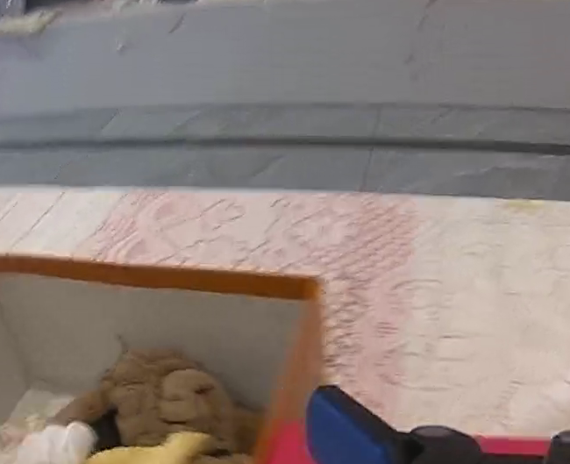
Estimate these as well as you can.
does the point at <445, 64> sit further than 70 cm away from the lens yes
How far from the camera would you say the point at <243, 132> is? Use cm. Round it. 169 cm or so.
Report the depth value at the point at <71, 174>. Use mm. The point at <71, 174> sits about 1610 mm away.
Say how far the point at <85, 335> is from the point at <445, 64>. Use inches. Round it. About 57 in apart.
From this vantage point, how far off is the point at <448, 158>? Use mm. Roughly 1464 mm.
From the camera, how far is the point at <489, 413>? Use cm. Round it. Roughly 37 cm.
